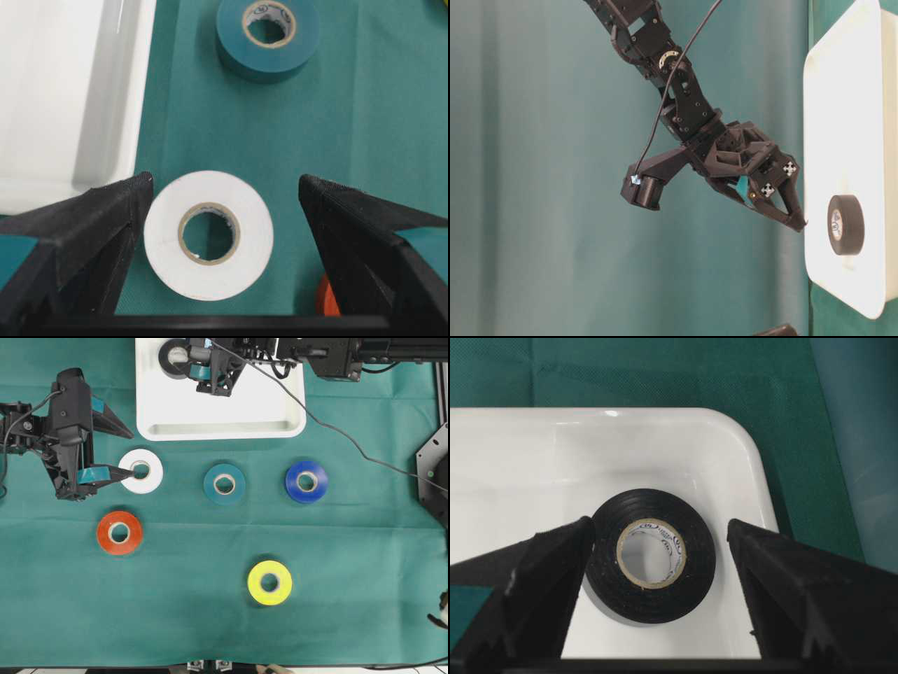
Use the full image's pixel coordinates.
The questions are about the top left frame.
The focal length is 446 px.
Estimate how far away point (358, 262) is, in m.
0.120
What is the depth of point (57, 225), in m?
0.103
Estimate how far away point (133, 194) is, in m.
0.140
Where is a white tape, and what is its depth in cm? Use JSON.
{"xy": [246, 231], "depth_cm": 26.2}
